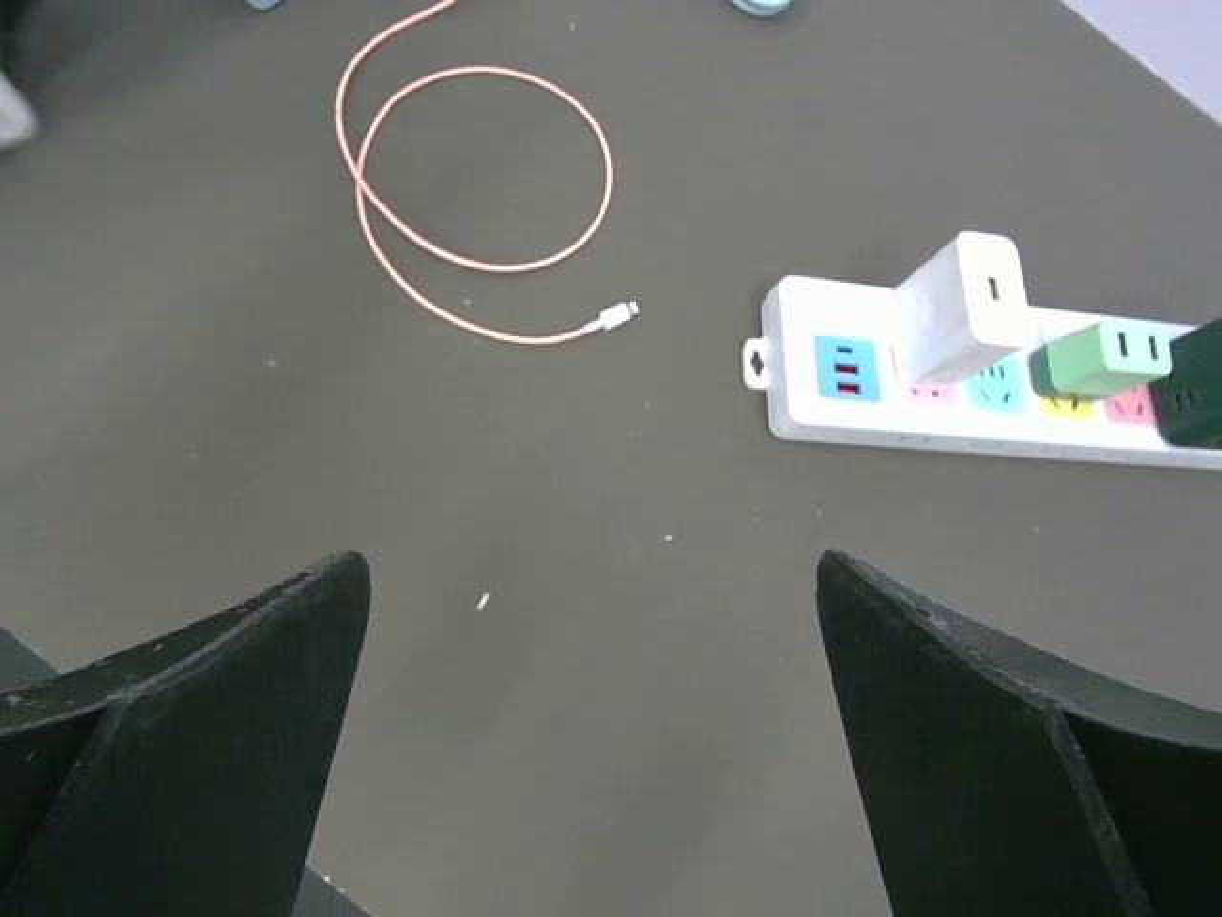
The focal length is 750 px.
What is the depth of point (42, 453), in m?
0.300
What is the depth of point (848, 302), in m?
0.375
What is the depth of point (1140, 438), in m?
0.394
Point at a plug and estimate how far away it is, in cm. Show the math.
Pixel: (969, 310)
Edge pixels: (943, 248), (976, 374)
Size in the image = sqrt((976 - 943)^2 + (374 - 248)^2) = 130 px
Actual size: about 6.0 cm
Distance = focal length * actual size / size in the image = 750 * 6.0 / 130 = 34.6 cm
